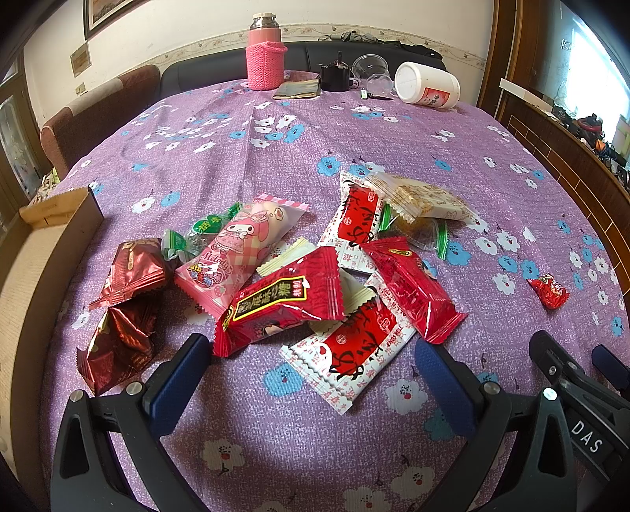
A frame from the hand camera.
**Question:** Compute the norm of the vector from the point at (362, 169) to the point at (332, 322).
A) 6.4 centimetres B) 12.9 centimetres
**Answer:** B

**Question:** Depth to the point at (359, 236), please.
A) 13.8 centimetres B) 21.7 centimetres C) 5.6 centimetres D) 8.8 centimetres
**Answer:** A

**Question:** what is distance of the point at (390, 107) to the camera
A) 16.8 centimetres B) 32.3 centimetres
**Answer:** B

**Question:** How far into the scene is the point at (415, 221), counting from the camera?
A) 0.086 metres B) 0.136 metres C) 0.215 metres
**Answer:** B

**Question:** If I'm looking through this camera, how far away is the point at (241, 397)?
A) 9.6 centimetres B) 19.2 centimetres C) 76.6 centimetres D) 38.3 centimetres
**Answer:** A

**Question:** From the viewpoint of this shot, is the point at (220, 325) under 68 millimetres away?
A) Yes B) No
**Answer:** B

